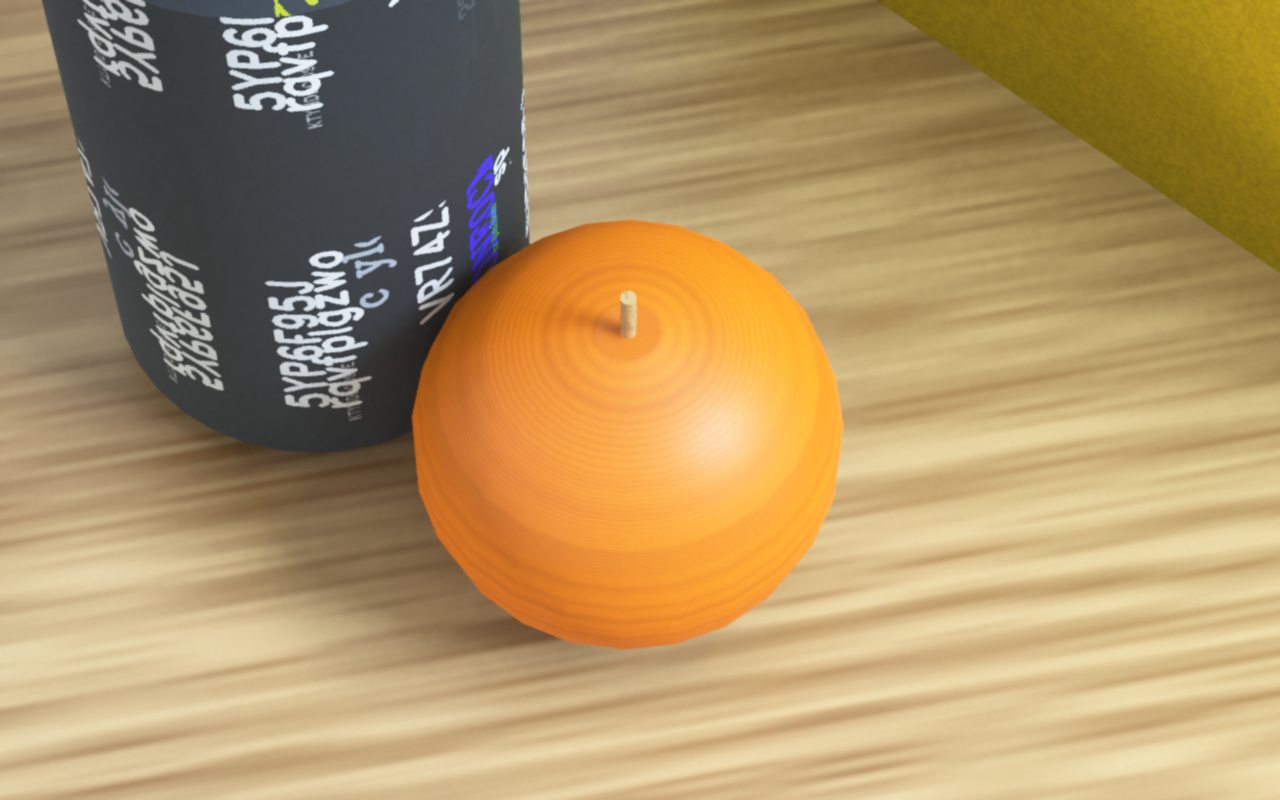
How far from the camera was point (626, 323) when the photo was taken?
0.52 meters

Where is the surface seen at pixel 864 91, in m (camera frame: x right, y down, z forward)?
(0.042, -0.058, 0.625)

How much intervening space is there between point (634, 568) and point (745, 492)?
2.1 centimetres

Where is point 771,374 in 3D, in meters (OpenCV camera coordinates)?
(0.021, -0.004, 0.526)

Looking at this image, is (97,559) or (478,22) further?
(97,559)

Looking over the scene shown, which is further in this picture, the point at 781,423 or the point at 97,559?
the point at 97,559

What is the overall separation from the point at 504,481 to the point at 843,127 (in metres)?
0.13

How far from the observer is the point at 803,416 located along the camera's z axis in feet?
1.73

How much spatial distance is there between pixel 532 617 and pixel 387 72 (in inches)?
3.87

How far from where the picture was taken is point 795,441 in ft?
1.73

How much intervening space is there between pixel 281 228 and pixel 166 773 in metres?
0.10

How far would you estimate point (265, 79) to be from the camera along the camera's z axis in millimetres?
482

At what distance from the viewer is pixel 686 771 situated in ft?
1.82

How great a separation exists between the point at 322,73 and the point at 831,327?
0.475 ft

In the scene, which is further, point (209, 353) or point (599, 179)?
point (599, 179)

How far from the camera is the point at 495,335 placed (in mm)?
528

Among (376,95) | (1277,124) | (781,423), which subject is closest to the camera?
(376,95)

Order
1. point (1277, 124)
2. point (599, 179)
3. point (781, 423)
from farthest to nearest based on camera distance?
1. point (599, 179)
2. point (1277, 124)
3. point (781, 423)

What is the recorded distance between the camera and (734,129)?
62.0cm

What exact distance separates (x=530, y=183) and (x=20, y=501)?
0.11m

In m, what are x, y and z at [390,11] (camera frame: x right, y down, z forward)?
(-0.036, -0.056, 0.478)

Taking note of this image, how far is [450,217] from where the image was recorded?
1.750ft

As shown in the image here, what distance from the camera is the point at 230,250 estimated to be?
524 mm
